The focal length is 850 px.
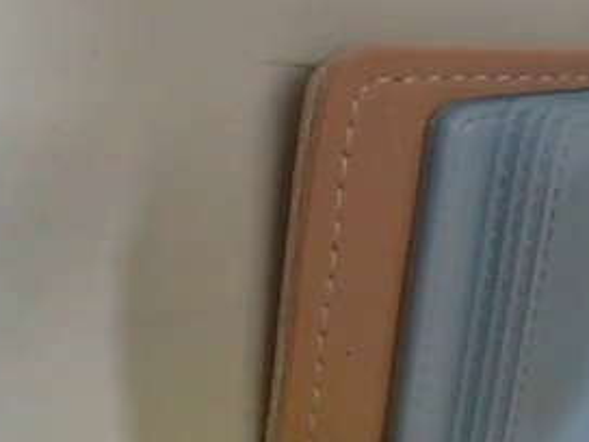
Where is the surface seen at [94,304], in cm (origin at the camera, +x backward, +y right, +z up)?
(-7.0, -1.6, -0.7)

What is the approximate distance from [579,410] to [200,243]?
0.052m

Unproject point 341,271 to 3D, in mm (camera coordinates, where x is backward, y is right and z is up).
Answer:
(-77, 4, -5)

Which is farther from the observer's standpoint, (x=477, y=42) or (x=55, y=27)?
(x=477, y=42)

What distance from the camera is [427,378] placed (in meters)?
0.083

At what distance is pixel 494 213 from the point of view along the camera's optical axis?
8.1cm

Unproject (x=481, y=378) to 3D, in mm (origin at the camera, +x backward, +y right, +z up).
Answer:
(-87, 19, -16)

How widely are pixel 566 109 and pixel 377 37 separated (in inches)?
0.78

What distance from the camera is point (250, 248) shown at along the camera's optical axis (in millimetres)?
77

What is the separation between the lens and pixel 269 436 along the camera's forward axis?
0.083m

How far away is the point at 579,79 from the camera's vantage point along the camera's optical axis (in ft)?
0.290

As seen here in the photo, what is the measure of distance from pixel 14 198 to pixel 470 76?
0.042 meters

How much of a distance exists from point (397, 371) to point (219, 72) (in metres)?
0.034

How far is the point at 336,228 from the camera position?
0.248 ft

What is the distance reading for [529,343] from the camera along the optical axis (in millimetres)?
89

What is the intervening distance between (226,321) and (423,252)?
0.019 meters

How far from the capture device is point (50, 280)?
6.8 centimetres

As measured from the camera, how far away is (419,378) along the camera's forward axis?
8.2 centimetres
